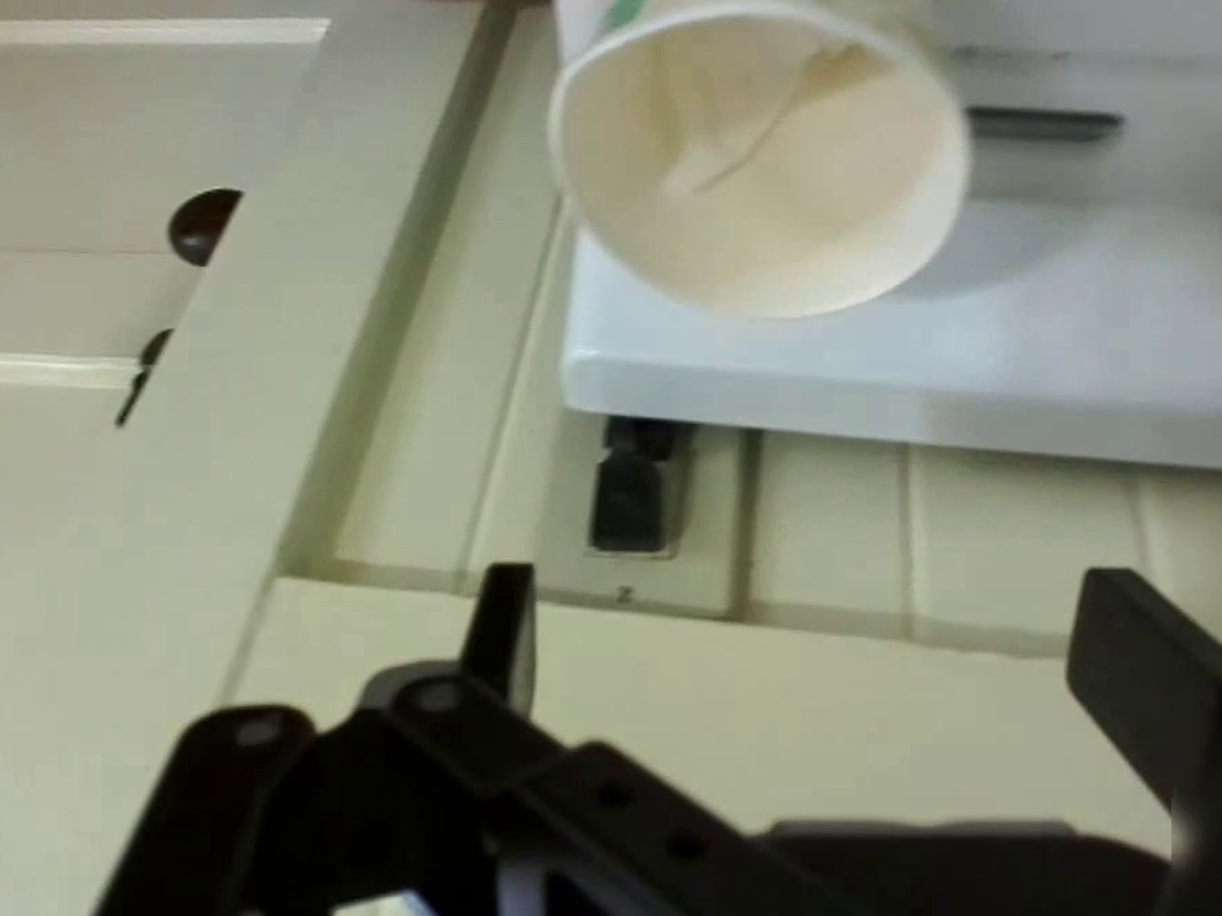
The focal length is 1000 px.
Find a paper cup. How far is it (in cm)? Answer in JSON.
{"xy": [759, 127], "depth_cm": 26.6}
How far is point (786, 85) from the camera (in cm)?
26.1
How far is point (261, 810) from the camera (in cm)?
9.4
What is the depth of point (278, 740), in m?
0.105
